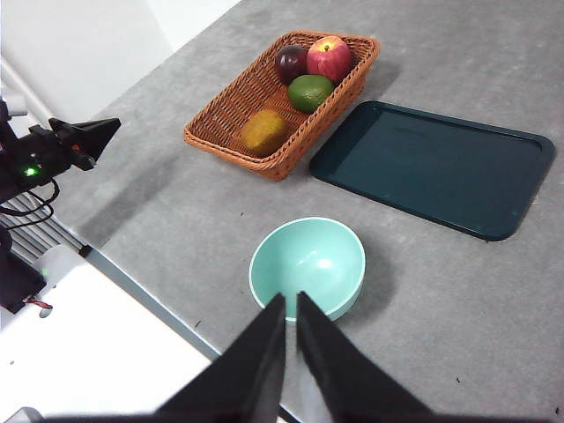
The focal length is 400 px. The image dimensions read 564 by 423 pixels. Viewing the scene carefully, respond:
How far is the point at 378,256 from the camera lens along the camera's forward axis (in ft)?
1.462

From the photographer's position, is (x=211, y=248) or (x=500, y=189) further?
(x=211, y=248)

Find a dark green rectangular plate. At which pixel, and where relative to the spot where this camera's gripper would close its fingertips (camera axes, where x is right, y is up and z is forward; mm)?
(433, 166), offset (180, 85, 376)

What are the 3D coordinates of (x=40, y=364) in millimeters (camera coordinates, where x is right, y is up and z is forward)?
(-300, -186, 480)

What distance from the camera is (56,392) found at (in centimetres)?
45.0

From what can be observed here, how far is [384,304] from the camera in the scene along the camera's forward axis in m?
0.410

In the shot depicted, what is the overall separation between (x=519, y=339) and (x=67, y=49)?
4.944 feet

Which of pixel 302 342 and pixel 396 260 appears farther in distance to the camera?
pixel 396 260

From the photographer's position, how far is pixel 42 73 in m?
1.312

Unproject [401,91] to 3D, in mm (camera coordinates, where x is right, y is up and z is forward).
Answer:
(172, 183, 612)

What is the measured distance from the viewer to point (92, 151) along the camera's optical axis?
540 mm

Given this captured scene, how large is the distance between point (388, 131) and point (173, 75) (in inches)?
20.16

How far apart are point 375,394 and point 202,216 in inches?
20.14

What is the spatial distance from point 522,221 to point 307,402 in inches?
15.88

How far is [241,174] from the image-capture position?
596mm

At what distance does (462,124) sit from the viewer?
0.526 metres

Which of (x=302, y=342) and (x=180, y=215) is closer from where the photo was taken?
(x=302, y=342)

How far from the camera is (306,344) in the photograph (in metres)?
0.096
